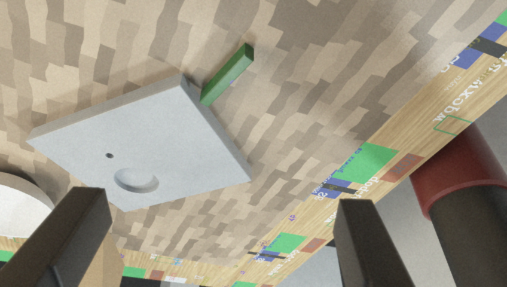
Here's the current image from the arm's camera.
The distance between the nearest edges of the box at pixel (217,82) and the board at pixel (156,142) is 0.4 centimetres.
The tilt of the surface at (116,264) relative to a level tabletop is 90 degrees.
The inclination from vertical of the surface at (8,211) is 54 degrees.
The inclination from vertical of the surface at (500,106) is 0 degrees.
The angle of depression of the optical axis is 41 degrees.
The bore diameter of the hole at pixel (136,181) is 4.4 centimetres.
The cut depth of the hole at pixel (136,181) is 0.6 centimetres.
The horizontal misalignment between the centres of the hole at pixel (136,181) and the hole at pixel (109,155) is 4.2 centimetres.
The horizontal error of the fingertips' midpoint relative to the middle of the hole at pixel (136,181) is 20.1 centimetres.
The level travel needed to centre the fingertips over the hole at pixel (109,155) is 17.8 centimetres.
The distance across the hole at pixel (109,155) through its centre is 0.7 centimetres.
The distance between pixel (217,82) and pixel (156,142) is 8.5 centimetres.
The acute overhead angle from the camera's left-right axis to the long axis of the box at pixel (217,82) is 50 degrees.
